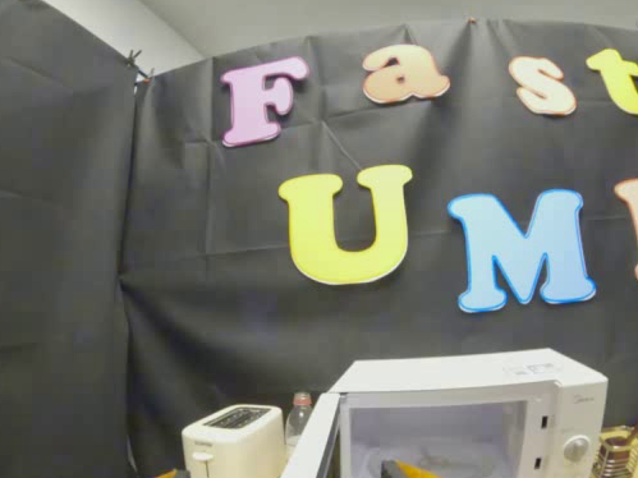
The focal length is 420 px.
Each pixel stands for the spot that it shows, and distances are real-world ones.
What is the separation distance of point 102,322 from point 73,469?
46.4cm

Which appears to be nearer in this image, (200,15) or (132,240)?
(132,240)

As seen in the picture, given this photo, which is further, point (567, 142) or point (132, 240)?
point (132, 240)

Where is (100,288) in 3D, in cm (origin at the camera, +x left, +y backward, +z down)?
(59.4, -99.3, 14.0)

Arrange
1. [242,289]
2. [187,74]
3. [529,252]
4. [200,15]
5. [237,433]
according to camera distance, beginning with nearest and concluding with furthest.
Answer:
[237,433], [529,252], [242,289], [187,74], [200,15]

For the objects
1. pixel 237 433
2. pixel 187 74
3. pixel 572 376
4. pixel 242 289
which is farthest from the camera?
pixel 187 74

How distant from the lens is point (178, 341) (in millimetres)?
1044

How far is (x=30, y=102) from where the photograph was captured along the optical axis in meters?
0.848

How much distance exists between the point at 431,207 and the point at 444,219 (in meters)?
0.047

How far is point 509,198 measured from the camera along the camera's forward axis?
0.976 m

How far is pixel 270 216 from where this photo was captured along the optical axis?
3.558 feet

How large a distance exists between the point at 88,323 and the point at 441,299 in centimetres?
90.5

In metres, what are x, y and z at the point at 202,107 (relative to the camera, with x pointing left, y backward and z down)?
(0.369, -1.251, -0.501)

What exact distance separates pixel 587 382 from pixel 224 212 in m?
0.973

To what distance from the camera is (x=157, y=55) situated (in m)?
2.196

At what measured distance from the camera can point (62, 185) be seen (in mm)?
933

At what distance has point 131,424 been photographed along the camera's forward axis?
3.360ft

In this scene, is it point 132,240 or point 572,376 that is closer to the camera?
point 572,376

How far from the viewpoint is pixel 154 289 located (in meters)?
1.083

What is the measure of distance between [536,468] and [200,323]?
35.06 inches

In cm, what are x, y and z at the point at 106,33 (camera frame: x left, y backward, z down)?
(109.9, -176.4, -133.5)

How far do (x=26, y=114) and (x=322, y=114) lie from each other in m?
0.832

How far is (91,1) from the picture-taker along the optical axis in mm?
1648
